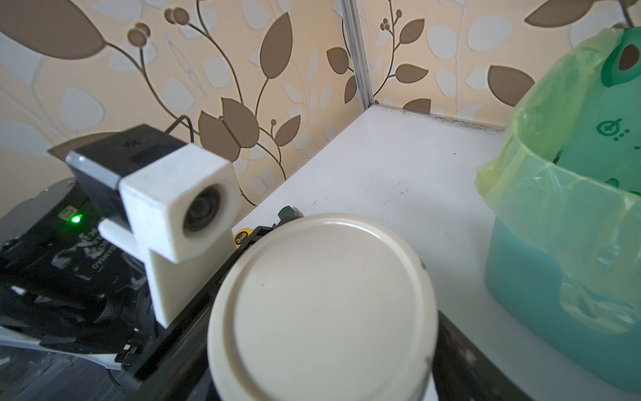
Q1. pointing at the round beige lid: required horizontal and vertical move
In centimetres, please. No need to be exact. Write numbers in words.
A1. Zero centimetres to the left, two centimetres up.

